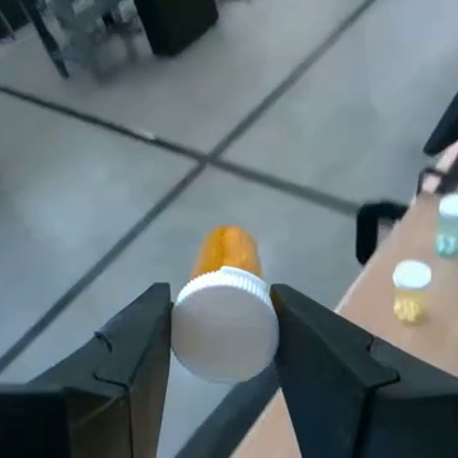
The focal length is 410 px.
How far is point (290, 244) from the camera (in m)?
1.695
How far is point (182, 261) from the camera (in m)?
1.818
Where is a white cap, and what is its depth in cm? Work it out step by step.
Pixel: (225, 317)
Endpoints: (225, 266), (225, 382)
Size in pixels = 382 - 266 = 116 px
Actual size ~ 2.7 cm
Depth = focal length * actual size / size in pixels = 410 * 2.7 / 116 = 9.5 cm
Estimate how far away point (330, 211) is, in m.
1.748
